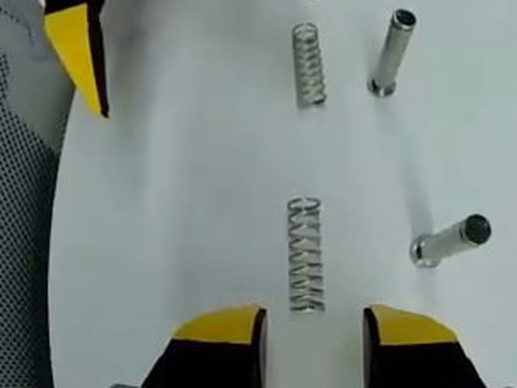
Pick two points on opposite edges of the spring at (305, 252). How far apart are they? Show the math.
True size ≈ 5.4 cm
Edge pixels: (304, 198), (307, 309)
Size in the image = √((307 - 304)² + (309 - 198)²) = 111 px
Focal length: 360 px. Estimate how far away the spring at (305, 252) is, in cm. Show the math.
Depth = focal length × true size / size in the image = 360 × 5.4 / 111 = 17.5 cm
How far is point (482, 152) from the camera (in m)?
0.187
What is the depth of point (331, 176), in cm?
18.1
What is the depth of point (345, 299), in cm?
15.6
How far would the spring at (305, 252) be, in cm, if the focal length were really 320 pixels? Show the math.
Depth = focal length × true size / size in the image = 320 × 5.4 / 111 = 15.6 cm
